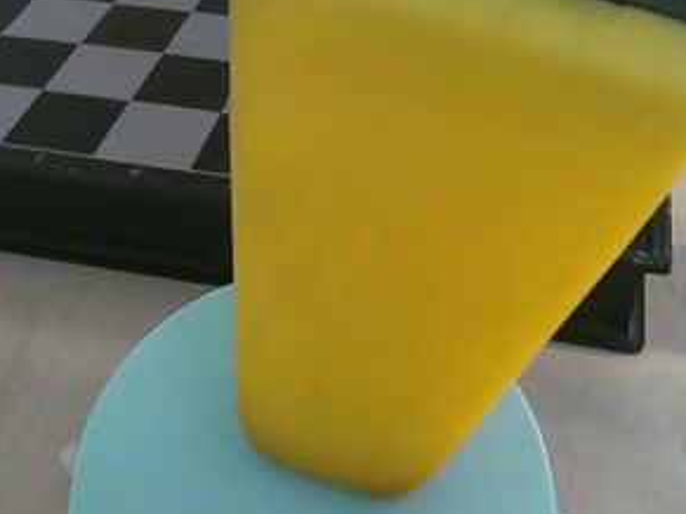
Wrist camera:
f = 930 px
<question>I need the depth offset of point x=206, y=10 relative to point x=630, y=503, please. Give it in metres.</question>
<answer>0.160 m.</answer>
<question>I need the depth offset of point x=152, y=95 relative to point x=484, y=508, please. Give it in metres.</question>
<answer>0.327 m.</answer>
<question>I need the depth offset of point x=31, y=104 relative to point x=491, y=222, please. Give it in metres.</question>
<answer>0.332 m.</answer>
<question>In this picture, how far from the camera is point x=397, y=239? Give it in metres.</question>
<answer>0.062 m.</answer>
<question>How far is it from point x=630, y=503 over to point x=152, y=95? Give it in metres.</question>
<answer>0.250 m.</answer>
